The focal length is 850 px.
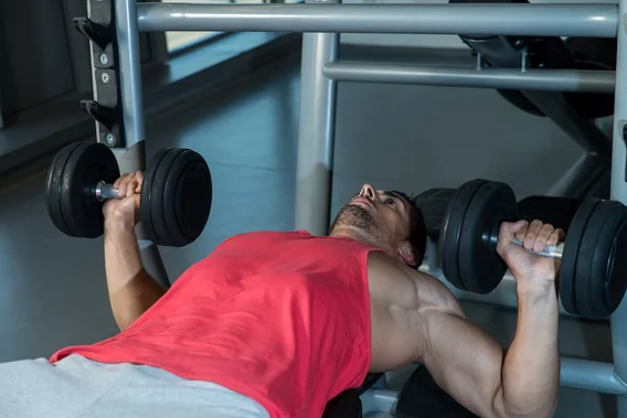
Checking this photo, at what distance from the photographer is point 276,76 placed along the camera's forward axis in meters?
5.43

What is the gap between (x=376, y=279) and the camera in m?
1.49

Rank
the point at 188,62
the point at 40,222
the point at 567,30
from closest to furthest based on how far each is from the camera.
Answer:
the point at 567,30
the point at 40,222
the point at 188,62

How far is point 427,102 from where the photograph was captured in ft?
15.4

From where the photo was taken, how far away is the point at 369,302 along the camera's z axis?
1.46 metres

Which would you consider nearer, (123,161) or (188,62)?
(123,161)

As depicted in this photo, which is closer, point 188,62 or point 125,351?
point 125,351

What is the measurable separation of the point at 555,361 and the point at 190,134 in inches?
126

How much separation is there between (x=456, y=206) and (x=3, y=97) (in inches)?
130

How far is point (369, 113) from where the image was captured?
4.53 metres

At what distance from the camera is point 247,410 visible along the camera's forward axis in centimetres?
119

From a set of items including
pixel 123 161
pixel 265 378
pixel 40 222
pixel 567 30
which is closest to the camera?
pixel 265 378

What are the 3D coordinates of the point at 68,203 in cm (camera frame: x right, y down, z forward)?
(-48, -1, 165)

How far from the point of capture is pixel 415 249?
70.5 inches

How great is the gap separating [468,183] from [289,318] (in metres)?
0.35

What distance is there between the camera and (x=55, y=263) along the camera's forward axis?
113 inches

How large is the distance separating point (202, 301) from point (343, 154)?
8.22 ft

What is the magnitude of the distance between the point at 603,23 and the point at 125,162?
105cm

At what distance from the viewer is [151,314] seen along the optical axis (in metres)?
1.45

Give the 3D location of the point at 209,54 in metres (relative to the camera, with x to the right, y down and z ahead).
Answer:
(-0.69, -1.02, 5.62)

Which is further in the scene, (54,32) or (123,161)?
(54,32)

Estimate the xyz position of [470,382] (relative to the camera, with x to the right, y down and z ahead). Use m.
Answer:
(0.27, 0.30, 1.45)

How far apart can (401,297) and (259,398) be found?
39 centimetres
